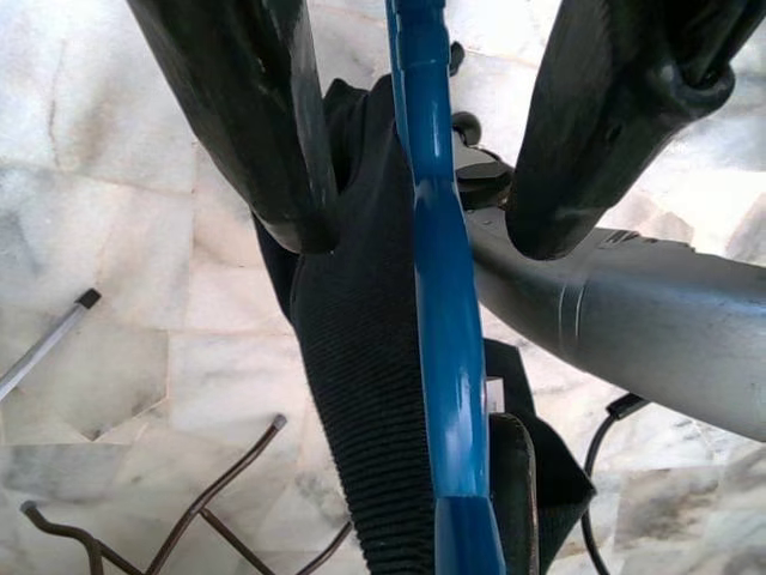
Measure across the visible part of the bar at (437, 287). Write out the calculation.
Physical size ≈ 1.1 cm
Edge pixels: (416, 290), (474, 284)
Apparent size = √((474 − 416)² + (290 − 284)²) = 58 px
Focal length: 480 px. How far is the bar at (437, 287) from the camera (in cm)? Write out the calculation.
Depth = focal length × physical size ÷ apparent size = 480 × 1.1 ÷ 58 = 9.1 cm
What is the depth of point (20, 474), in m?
0.96
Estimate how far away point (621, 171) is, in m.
0.07
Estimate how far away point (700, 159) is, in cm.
87.2
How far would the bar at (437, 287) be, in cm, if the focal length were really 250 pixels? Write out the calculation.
Depth = focal length × physical size ÷ apparent size = 250 × 1.1 ÷ 58 = 4.7 cm
